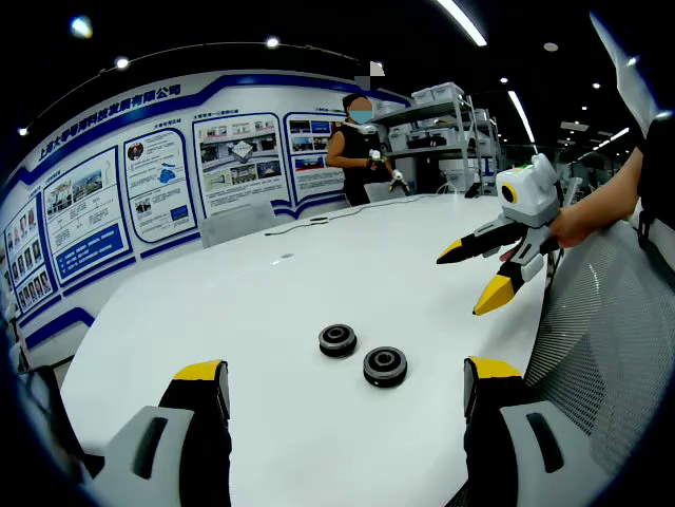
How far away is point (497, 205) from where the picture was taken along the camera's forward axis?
38.94 inches

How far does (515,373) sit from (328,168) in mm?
2800

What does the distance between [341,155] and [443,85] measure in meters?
1.669

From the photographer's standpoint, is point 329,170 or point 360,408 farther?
point 329,170

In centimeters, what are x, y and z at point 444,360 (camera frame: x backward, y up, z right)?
(-20.1, -10.7, 10.6)

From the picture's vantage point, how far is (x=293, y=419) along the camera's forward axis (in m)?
0.160

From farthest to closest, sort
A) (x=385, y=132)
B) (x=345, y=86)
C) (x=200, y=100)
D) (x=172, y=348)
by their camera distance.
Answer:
(x=385, y=132) → (x=345, y=86) → (x=200, y=100) → (x=172, y=348)

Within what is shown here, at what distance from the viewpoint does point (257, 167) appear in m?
2.065

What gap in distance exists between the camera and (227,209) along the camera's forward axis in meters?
1.981

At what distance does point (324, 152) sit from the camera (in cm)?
251.0

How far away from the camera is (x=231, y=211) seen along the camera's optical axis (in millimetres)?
1061

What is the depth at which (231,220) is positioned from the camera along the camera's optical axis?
1.058 m

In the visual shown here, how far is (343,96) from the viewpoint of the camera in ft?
8.052

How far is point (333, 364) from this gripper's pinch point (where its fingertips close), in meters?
0.124

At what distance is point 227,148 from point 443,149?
228.0 centimetres

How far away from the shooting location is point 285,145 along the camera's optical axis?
7.154 feet

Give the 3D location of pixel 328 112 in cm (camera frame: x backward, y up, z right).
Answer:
(-239.1, 185.6, -18.9)

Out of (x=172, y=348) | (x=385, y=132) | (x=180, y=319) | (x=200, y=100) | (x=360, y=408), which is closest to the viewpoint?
(x=360, y=408)

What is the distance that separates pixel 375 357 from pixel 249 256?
611 mm

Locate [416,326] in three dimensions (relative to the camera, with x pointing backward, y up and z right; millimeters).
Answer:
(-264, -86, 92)

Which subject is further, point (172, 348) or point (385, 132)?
point (385, 132)

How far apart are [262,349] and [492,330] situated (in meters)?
0.293

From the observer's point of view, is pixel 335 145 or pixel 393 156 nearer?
pixel 335 145

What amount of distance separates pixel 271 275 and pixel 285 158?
211.9 cm

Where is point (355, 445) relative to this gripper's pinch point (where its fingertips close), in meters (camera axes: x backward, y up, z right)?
(-0.016, -0.088, 0.006)

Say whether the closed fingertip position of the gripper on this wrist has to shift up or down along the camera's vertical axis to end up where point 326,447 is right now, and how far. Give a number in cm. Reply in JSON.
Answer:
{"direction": "down", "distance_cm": 9.2}

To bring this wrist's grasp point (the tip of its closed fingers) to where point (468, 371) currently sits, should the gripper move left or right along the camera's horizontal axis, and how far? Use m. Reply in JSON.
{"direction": "right", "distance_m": 0.060}
